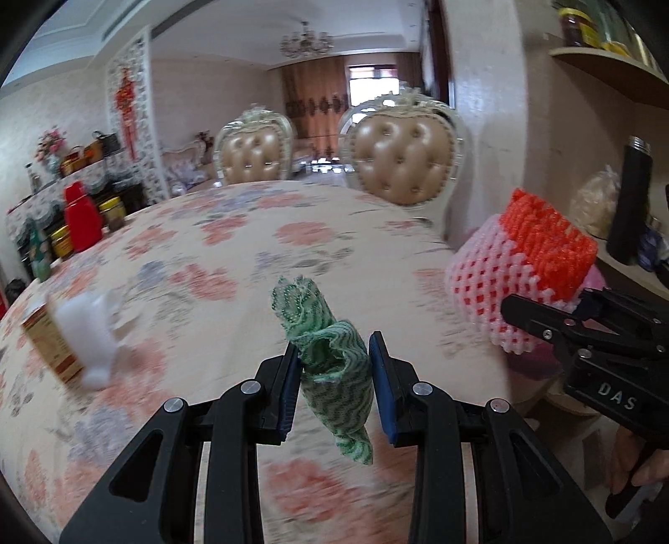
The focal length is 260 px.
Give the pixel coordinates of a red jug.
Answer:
(82,222)

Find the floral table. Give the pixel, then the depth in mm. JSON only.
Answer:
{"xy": [234, 260], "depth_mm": 370}

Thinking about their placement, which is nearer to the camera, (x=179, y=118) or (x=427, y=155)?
(x=427, y=155)

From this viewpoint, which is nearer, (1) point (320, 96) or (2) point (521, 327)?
(2) point (521, 327)

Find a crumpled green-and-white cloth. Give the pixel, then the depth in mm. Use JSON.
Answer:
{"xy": [335, 368], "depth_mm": 101}

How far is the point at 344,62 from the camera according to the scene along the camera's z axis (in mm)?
3971

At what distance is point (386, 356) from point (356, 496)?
10.1 cm

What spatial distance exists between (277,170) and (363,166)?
48.3 centimetres

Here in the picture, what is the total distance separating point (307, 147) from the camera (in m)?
5.021

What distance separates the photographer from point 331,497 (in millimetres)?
112

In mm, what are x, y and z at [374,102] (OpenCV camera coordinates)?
(161, -743, 916)

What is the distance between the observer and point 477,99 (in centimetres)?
67.9

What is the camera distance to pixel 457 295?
15.8cm

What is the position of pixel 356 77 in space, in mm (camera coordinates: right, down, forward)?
(389, -4129, 4170)

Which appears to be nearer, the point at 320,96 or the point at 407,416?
the point at 407,416

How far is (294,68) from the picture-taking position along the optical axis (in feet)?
13.835

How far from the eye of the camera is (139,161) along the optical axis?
1882 mm

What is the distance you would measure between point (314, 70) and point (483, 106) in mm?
5327

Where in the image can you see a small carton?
(50, 347)

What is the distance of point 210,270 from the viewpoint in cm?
35.1

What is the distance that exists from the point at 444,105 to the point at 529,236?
1018 mm

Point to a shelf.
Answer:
(635, 270)
